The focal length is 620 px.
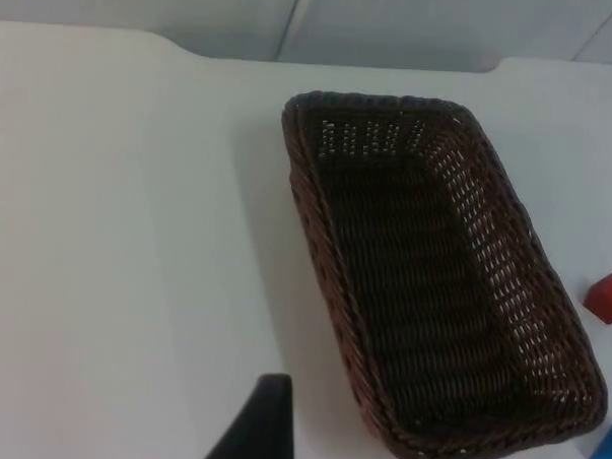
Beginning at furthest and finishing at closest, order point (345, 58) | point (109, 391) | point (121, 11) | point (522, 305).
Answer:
point (345, 58)
point (121, 11)
point (522, 305)
point (109, 391)

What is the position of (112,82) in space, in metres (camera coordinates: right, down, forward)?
(-0.163, -0.124, 0.533)

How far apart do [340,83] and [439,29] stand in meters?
0.144

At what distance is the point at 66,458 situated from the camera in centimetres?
36.2

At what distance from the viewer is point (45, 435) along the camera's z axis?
0.365 m

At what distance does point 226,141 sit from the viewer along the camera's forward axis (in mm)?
539

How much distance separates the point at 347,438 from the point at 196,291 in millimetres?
148

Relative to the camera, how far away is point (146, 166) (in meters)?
0.497

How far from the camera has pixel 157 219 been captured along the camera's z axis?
0.472 meters

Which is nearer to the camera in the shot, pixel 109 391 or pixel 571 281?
pixel 109 391

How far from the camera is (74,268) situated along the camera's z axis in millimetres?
429

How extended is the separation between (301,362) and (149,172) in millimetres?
191

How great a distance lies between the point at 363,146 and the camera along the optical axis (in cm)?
55.2

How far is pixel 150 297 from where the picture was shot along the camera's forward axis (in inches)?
17.14

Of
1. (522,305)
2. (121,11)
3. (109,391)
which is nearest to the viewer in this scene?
(109,391)

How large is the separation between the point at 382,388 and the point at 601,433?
0.759 ft

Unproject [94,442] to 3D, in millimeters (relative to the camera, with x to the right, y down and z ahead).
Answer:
(-126, 127, 372)

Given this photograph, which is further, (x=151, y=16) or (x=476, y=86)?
(x=476, y=86)

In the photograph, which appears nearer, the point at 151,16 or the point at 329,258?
the point at 329,258

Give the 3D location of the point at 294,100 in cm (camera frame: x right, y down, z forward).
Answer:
(-0.9, -10.2, 49.5)

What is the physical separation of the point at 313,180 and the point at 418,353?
6.14 inches

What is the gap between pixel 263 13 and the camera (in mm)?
600
